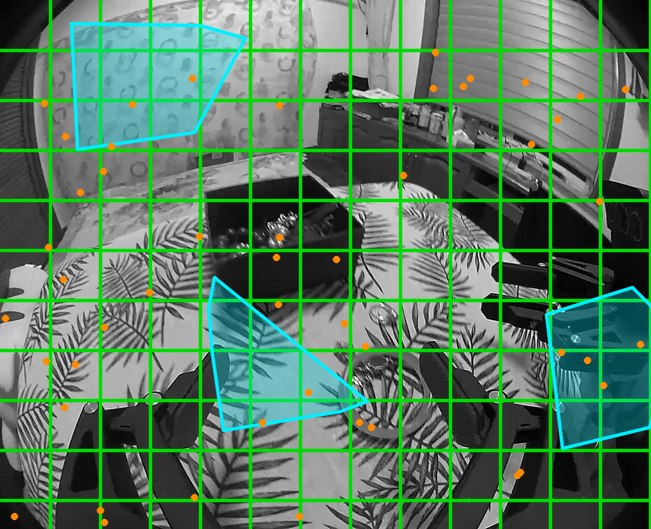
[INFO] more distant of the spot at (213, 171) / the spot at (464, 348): the spot at (213, 171)
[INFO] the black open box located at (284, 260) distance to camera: 0.192 m
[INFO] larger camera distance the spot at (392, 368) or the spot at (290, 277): the spot at (290, 277)
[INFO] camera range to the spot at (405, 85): 1.518 m
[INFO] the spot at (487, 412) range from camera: 0.060 m
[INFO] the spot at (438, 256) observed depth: 0.289 m
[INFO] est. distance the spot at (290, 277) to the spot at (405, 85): 2.145 m
